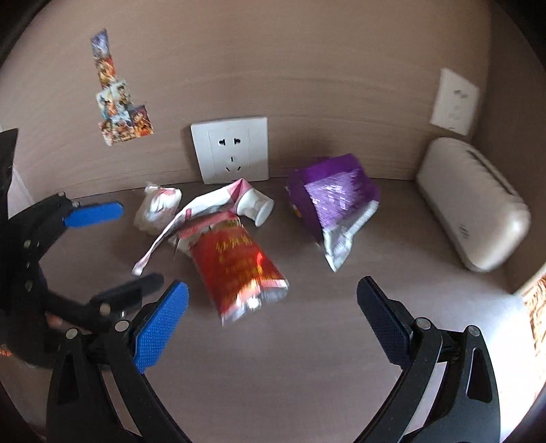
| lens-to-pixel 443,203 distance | 19.6 cm. |
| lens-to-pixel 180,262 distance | 18.5 cm. |
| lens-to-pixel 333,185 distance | 17.5 cm. |
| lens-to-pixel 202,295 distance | 16.2 cm. |
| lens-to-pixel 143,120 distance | 19.6 cm. |
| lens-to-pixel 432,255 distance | 18.0 cm. |
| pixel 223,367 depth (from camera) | 12.1 cm. |
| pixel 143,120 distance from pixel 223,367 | 26.9 cm. |
